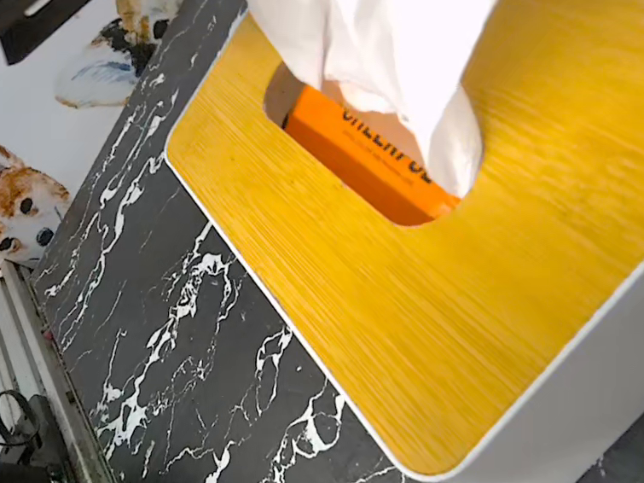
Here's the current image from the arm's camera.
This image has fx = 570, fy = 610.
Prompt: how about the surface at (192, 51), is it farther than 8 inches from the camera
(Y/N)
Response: Y

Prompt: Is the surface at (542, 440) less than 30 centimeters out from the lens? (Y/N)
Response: Y

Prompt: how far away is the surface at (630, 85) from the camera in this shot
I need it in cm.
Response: 15.6 centimeters

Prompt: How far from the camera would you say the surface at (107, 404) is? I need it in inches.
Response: 15.9 inches

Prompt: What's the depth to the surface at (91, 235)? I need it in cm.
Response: 50.2 centimeters

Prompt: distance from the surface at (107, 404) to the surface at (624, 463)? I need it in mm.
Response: 330 millimeters

